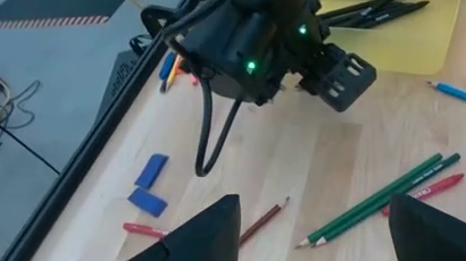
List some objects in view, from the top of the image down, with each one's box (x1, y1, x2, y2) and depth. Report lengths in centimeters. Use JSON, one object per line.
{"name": "black pen", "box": [357, 1, 430, 28], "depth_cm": 51.7}
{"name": "blue eraser", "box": [159, 52, 176, 81], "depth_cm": 57.6}
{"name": "green pencil", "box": [297, 153, 442, 247], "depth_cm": 35.9}
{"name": "blue eraser", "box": [134, 154, 168, 190], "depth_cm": 45.6}
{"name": "red crayon", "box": [382, 174, 464, 216], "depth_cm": 35.1}
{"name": "blue eraser", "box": [127, 187, 167, 218], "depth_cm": 42.4}
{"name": "red crayon", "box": [123, 222, 168, 239], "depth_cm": 41.1}

